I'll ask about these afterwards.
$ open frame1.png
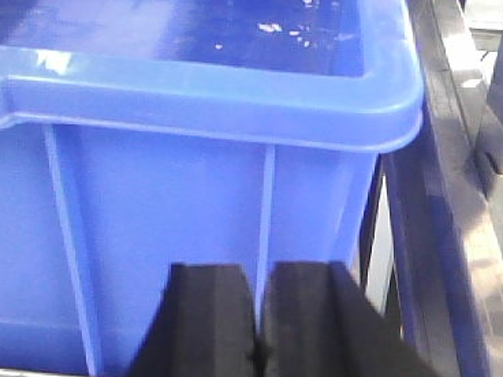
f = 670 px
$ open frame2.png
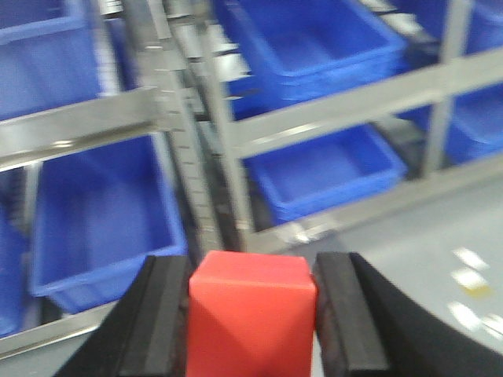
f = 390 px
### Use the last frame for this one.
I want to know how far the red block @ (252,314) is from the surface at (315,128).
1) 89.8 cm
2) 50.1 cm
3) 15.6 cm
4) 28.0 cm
1

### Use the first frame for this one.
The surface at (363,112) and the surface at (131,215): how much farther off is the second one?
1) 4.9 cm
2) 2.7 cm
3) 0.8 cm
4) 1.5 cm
1

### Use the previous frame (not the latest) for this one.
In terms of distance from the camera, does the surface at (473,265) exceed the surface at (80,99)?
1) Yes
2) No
1

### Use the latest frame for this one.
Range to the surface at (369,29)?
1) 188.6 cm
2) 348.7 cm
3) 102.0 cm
3

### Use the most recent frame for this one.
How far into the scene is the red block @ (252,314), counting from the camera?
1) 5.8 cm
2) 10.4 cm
2

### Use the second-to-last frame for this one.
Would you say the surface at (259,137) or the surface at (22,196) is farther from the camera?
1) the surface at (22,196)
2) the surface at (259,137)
1

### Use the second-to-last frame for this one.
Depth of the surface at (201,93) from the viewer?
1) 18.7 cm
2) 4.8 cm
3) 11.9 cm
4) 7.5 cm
1

